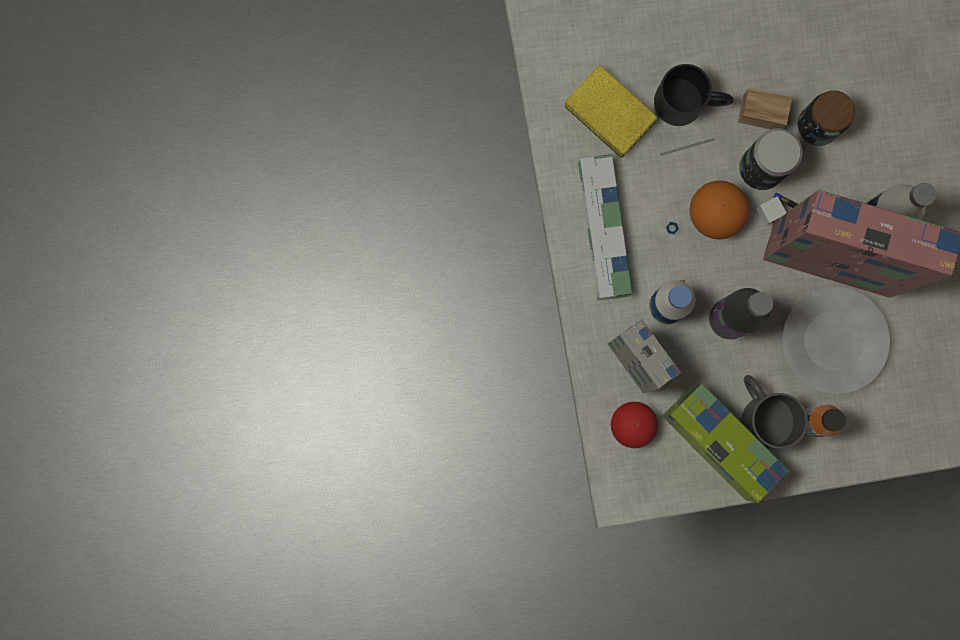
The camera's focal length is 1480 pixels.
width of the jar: 0.06m
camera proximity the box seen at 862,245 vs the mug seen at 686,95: The box
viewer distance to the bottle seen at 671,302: 1.98m
